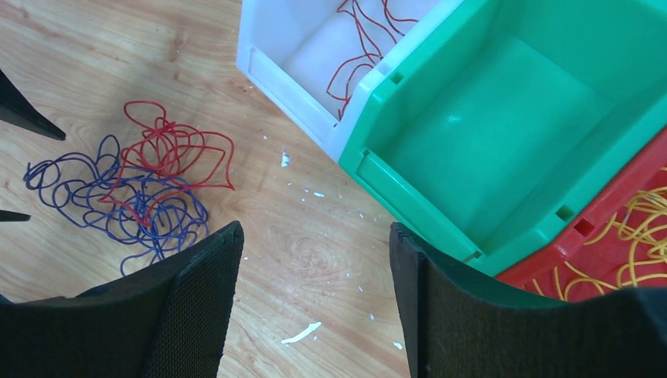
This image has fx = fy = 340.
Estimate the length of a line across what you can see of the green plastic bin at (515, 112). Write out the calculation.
Physical size ≈ 12.0 cm
Edges: (442, 23), (606, 183)
Size in the image = √((606 − 442)² + (183 − 23)²) = 229 px
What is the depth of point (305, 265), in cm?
26.4
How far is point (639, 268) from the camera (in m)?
0.212
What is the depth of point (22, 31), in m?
0.378
